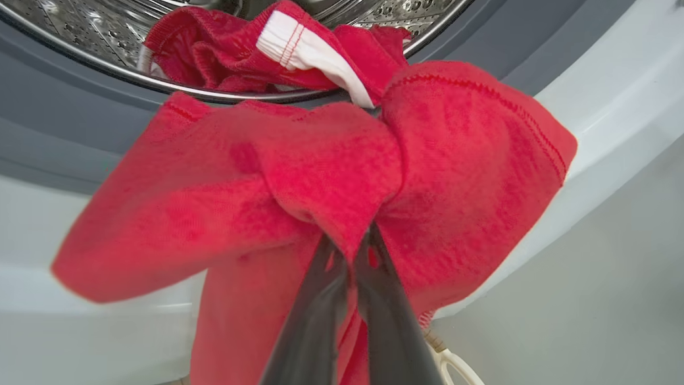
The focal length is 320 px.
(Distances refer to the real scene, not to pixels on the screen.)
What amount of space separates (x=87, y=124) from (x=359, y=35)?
129 millimetres

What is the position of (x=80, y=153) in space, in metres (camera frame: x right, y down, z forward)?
(-0.101, -0.015, 0.125)

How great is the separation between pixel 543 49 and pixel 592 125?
0.084 metres

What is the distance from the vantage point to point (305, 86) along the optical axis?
169 millimetres

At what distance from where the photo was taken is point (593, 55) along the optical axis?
0.482 ft

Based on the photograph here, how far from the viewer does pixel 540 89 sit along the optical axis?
156 millimetres

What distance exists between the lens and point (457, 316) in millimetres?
526

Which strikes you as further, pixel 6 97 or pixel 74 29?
pixel 74 29

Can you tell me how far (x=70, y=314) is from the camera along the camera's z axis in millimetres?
177

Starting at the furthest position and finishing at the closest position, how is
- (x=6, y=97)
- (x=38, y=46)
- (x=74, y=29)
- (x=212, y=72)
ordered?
(x=74, y=29) > (x=212, y=72) > (x=38, y=46) > (x=6, y=97)

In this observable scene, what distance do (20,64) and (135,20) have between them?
0.289 meters

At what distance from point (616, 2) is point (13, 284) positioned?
1.010 feet

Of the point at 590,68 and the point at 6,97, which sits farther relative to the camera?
the point at 590,68

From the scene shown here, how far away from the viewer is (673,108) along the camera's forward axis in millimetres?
169

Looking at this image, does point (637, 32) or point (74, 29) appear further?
point (74, 29)

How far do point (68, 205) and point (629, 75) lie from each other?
0.956ft

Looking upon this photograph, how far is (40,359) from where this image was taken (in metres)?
0.218

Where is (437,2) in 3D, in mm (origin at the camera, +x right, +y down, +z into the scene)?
(105, -208, 329)

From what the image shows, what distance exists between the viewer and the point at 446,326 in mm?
526

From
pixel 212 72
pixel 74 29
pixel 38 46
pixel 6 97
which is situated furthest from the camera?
pixel 74 29

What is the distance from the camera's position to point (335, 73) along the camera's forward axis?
0.155 m

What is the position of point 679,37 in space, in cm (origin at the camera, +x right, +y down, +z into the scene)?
(18.2, -8.3, 14.8)

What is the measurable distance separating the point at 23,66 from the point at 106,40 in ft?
0.760
